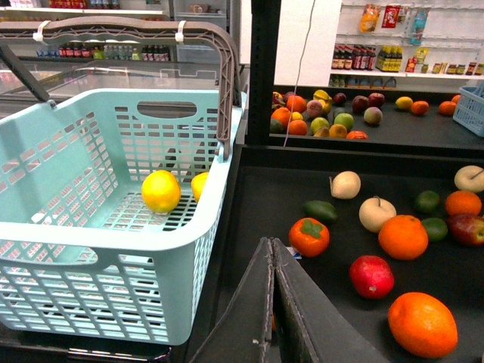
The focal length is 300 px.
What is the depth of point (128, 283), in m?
0.248
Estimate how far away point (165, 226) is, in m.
0.497
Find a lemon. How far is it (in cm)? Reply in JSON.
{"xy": [160, 188], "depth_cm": 49.6}
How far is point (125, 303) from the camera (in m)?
0.270
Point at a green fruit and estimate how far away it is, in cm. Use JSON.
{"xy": [321, 211], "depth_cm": 72.4}
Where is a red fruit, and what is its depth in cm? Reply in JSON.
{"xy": [372, 277], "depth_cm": 53.2}
